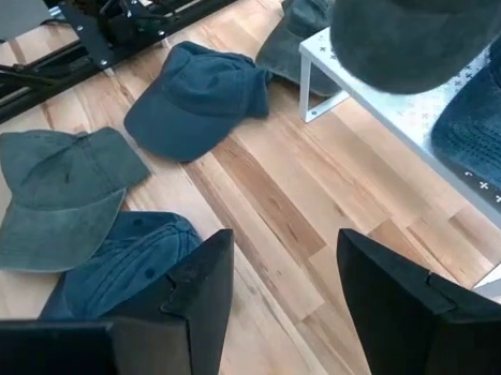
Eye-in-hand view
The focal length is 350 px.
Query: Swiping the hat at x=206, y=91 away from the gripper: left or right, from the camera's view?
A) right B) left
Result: B
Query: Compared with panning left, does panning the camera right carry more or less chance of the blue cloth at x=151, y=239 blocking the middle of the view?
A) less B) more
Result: A
